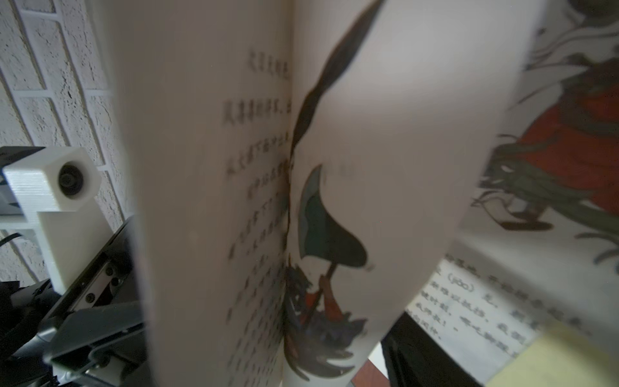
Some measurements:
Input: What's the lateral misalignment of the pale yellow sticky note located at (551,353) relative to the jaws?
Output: 9.9 cm to the right, roughly.
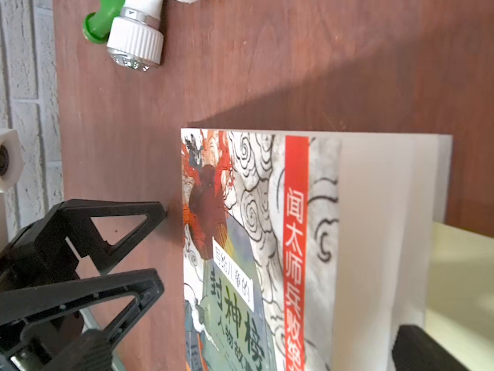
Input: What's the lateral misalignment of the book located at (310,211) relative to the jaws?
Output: 1.7 cm to the right, roughly.
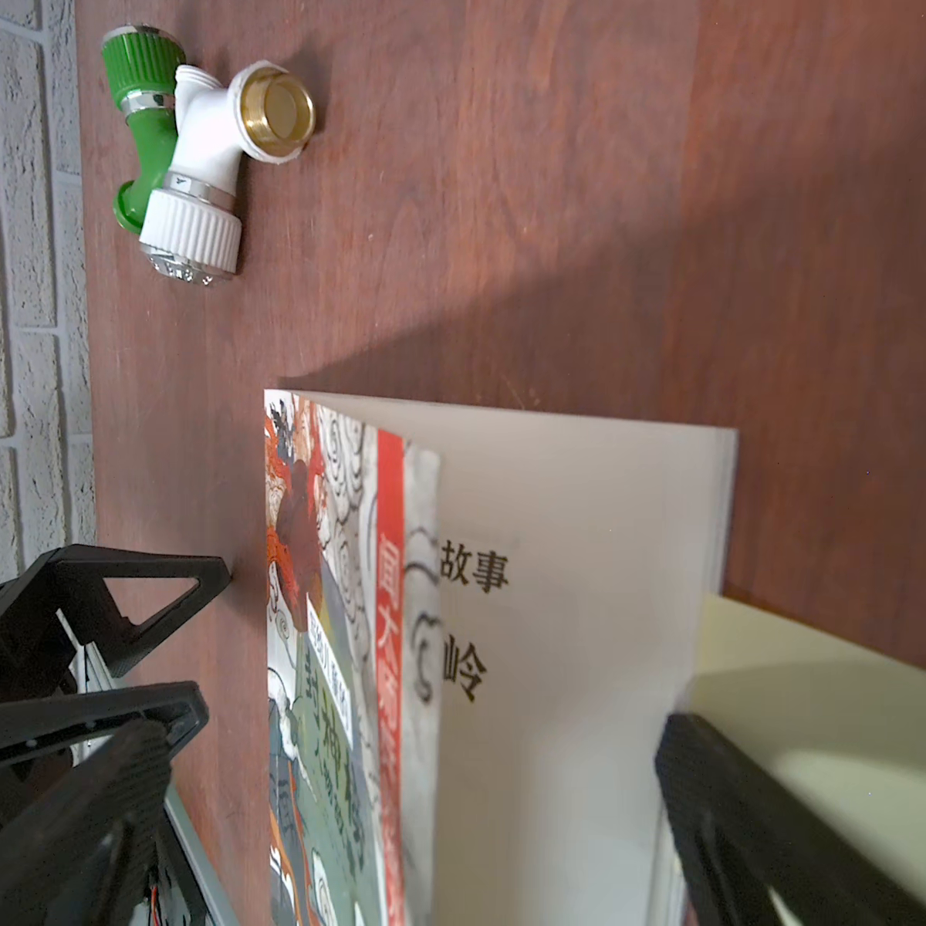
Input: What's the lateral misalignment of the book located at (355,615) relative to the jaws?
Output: 1.4 cm to the left, roughly.
